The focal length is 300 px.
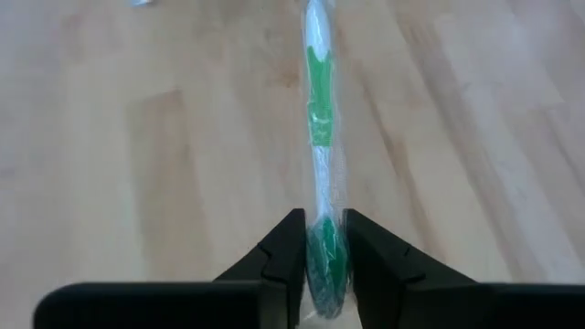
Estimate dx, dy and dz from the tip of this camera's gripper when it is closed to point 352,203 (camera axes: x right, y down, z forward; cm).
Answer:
(2.9, 0.5, 9.2)

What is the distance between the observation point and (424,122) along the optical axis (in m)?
0.22

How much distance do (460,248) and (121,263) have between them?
225 mm

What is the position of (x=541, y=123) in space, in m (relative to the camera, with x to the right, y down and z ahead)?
(0.180, -0.032, 0.213)

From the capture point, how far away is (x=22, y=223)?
0.674 ft

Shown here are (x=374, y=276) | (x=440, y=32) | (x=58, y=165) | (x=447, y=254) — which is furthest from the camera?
(x=440, y=32)

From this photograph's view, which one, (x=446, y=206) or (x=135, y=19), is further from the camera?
(x=135, y=19)

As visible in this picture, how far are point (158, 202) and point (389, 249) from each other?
0.587ft

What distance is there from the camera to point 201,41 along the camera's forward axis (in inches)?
9.50

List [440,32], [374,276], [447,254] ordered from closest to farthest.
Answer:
[374,276] < [447,254] < [440,32]

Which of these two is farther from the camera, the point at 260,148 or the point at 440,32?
the point at 440,32

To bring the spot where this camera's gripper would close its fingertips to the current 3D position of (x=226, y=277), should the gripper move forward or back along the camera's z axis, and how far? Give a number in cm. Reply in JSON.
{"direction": "back", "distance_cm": 4.8}

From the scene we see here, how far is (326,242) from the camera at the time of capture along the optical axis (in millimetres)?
90

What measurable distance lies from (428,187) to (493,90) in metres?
0.09

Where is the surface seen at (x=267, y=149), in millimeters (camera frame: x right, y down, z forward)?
(-20, -13, 214)

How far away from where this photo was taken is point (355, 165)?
209 millimetres

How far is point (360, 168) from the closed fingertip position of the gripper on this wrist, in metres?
0.11

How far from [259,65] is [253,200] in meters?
0.11

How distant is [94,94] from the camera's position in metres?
0.23

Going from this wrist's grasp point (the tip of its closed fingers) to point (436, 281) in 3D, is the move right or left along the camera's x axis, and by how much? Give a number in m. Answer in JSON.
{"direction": "right", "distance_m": 0.018}

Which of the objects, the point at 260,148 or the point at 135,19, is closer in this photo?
the point at 260,148

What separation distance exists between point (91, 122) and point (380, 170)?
0.721 feet

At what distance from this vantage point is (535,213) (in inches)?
7.72

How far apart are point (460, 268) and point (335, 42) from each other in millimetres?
187

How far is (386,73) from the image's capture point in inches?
8.96

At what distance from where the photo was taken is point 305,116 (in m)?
0.22

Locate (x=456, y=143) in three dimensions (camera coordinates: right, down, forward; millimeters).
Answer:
(116, -18, 211)
